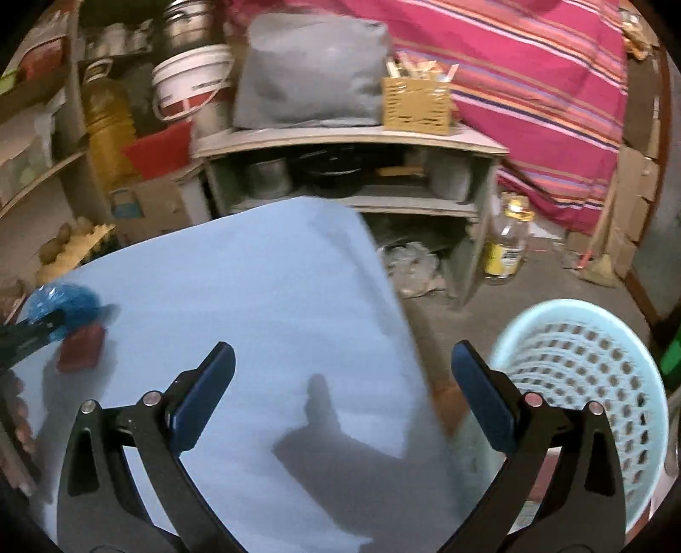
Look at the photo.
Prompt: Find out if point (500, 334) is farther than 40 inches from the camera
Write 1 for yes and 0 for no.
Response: 0

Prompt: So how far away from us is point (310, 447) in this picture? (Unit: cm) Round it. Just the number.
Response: 14

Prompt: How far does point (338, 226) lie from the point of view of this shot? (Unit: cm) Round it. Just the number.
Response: 34

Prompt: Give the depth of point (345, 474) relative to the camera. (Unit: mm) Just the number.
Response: 121

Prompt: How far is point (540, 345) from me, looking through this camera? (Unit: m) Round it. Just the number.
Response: 0.21

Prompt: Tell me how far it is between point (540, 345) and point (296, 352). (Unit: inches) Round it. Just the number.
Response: 10

